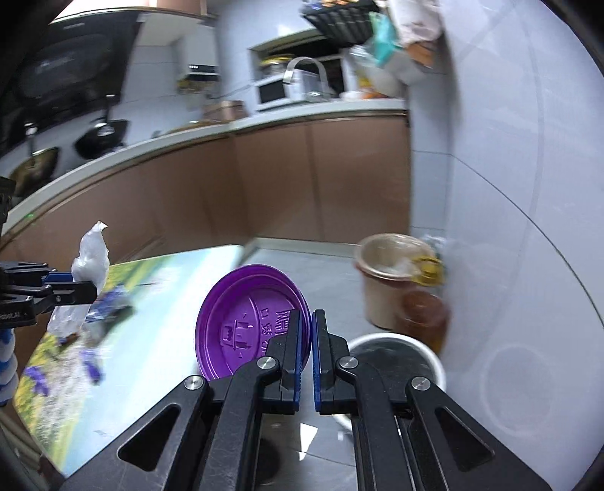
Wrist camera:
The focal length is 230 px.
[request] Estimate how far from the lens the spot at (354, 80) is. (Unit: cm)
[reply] 115.2
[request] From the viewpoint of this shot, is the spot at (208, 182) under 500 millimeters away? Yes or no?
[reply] no
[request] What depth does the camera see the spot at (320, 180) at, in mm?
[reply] 1089
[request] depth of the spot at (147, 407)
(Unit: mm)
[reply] 198
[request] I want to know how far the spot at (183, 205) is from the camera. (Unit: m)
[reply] 0.920
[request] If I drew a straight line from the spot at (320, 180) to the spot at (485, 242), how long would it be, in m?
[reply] 0.854
